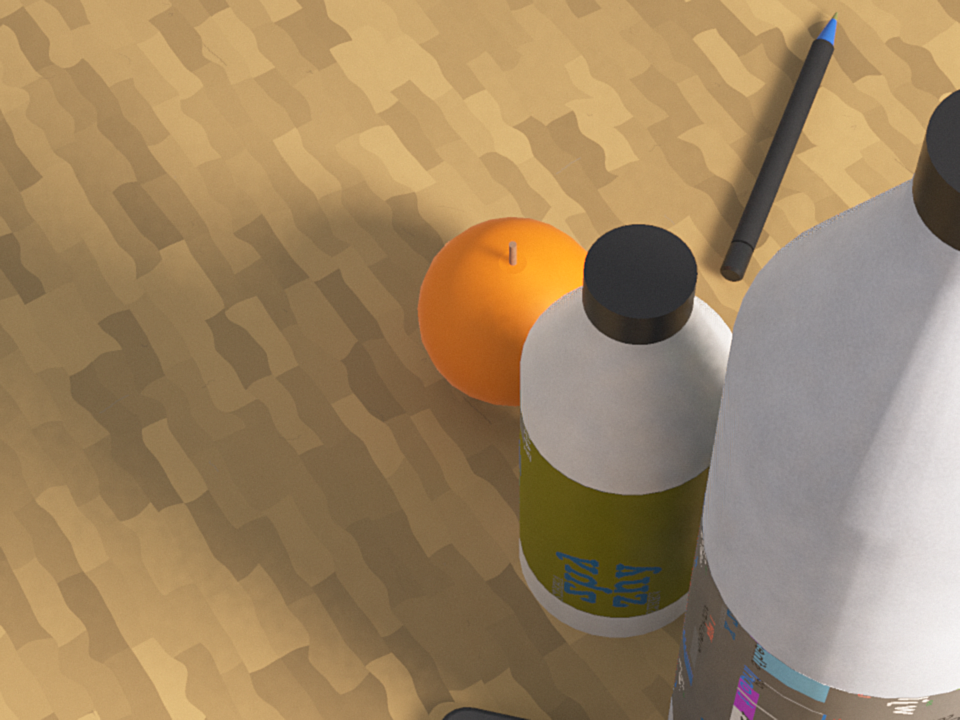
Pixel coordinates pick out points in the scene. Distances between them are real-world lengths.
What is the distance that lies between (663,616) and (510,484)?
72 millimetres

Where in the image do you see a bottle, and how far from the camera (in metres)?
[619,435], 0.570 metres

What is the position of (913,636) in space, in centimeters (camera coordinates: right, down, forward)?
(9.6, 6.1, 46.4)

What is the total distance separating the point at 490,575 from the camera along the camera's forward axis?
68.3 centimetres

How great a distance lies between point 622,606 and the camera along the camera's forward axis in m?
0.651

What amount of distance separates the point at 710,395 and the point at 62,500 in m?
0.242

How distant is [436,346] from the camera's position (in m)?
0.687

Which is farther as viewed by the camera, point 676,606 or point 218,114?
point 218,114

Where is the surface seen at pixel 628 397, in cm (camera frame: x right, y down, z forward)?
(4.0, 1.0, 56.4)

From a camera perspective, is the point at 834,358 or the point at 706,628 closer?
the point at 834,358

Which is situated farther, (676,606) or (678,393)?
(676,606)

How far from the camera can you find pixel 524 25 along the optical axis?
80.6 centimetres

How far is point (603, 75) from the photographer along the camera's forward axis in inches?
31.19

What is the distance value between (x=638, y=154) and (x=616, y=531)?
208 millimetres

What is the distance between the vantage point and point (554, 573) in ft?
2.129

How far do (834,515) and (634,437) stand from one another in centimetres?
14.2

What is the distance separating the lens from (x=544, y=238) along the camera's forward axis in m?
0.685

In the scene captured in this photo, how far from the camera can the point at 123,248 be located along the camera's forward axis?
2.472 feet
